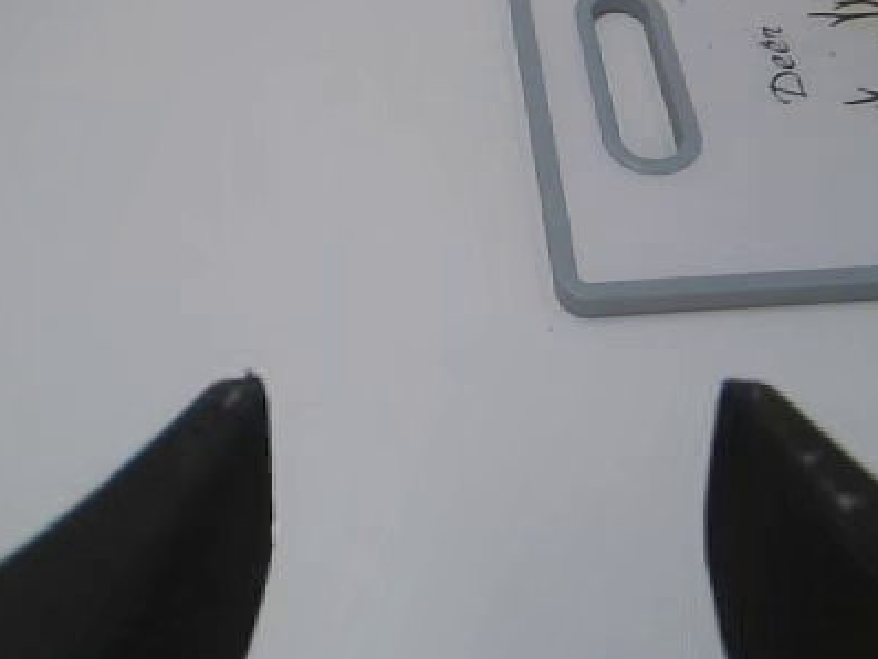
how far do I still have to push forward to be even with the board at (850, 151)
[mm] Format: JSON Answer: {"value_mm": 313}
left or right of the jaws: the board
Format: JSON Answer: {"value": "right"}
